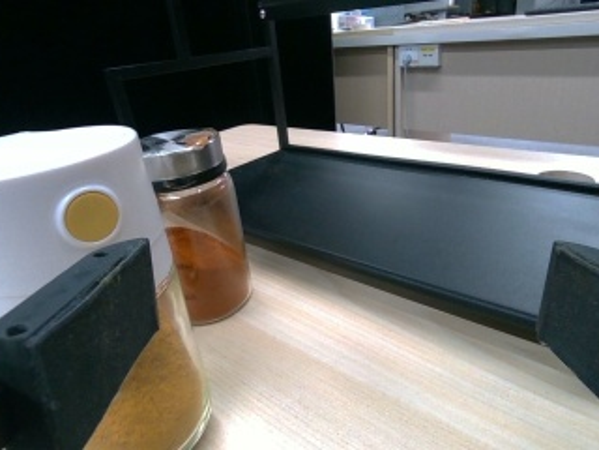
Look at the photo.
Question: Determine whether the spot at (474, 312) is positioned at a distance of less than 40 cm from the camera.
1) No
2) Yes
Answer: 2

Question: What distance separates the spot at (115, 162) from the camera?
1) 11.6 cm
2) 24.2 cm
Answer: 1

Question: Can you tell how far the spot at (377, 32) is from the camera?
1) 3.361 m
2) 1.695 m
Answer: 2

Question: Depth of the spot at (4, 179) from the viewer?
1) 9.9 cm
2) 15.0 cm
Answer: 1

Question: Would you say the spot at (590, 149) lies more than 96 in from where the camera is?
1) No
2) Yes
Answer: 1

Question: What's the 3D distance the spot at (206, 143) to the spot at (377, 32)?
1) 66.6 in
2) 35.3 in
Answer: 1

